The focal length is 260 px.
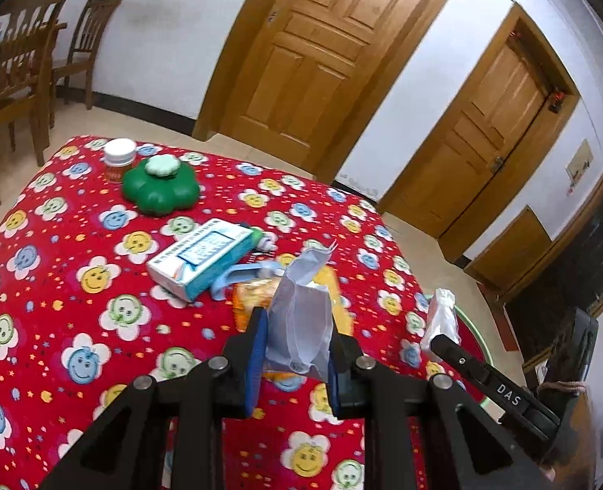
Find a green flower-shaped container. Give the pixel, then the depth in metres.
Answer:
(160, 185), 0.236 metres

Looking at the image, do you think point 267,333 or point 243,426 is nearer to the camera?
point 267,333

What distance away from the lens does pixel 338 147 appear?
4.901 ft

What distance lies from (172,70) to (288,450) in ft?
5.90

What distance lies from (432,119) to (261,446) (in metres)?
1.68

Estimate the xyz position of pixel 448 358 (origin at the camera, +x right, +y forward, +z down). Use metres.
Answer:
(0.126, 0.175, 0.096)

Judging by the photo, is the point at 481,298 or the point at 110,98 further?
the point at 481,298

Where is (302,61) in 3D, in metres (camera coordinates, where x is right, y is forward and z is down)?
(0.014, 1.311, -1.167)

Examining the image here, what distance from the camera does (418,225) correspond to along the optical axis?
2.09m

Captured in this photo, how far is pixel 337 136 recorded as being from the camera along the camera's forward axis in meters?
1.56

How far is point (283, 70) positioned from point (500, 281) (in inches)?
108.62

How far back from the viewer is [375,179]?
1.60 metres

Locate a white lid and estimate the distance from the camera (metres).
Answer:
[119,154], 0.217 metres

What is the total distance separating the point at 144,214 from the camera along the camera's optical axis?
0.756 feet

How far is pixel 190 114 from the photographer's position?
138.3 cm

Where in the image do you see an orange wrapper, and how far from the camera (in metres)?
(253, 297), 0.209 metres

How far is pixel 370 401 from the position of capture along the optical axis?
61mm

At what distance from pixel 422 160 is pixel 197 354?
1.70 meters

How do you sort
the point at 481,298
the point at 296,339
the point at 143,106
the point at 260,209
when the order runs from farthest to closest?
the point at 481,298 → the point at 143,106 → the point at 260,209 → the point at 296,339

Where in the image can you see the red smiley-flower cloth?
(71,290)

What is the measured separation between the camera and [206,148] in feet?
4.80
